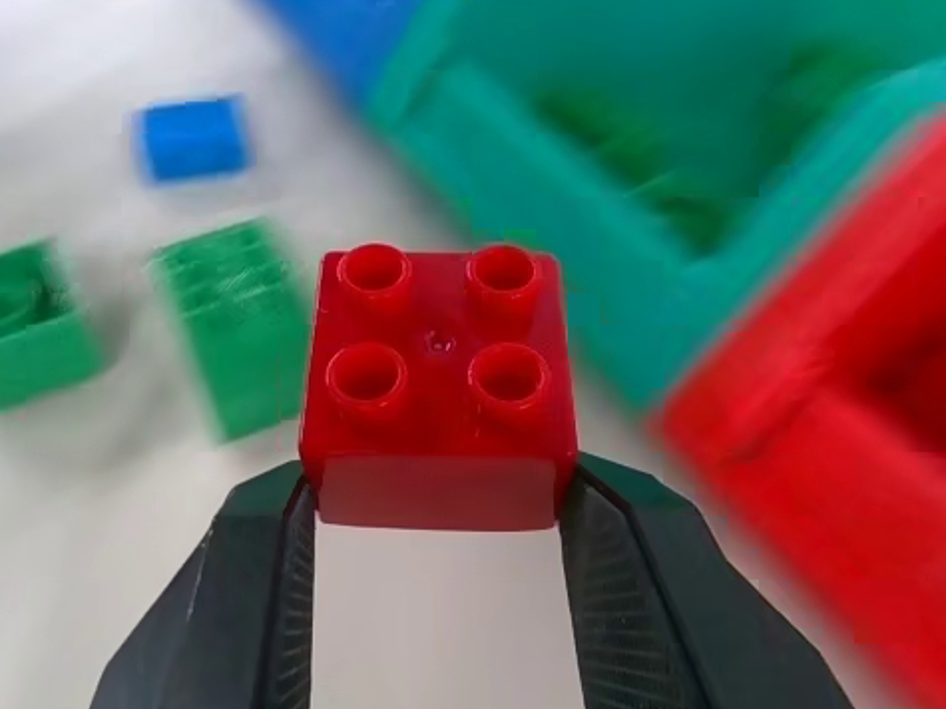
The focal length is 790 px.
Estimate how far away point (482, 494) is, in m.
0.098
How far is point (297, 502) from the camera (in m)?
0.088
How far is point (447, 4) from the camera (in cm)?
19.6
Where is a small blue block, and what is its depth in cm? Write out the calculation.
Pixel: (190, 140)
Edge pixels: (140, 147), (241, 132)
Span in pixels = sqrt((241 - 140)^2 + (147 - 132)^2) = 102 px
Real span: about 3.1 cm
Depth = focal length * real span / span in pixels = 790 * 3.1 / 102 = 24.0 cm
